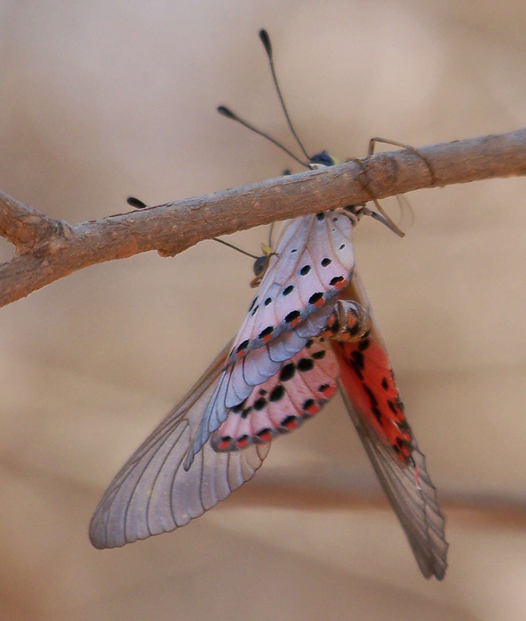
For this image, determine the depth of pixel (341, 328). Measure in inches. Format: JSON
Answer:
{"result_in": 3.1}
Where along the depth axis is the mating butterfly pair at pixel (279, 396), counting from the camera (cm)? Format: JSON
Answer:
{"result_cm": 8.1}
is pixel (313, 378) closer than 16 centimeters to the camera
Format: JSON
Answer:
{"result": true}
